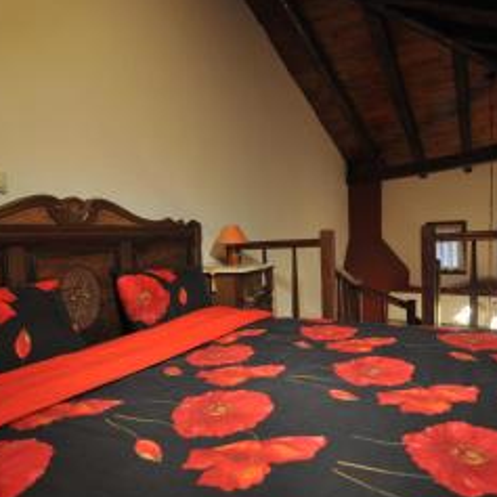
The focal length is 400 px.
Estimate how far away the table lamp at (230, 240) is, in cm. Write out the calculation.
Edges: (237, 224), (222, 262)
Physical size ≈ 31.1 cm
Apparent size = √((237 - 222)² + (262 - 224)²) = 41 px
Distance from the camera = focal length · physical size / apparent size = 400 · 31.1 / 41 = 303.4 cm
